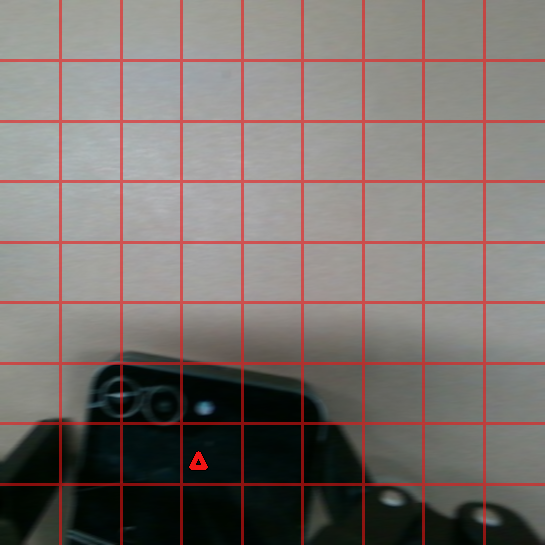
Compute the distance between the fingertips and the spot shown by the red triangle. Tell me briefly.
Estimated at 3.5 centimeters.
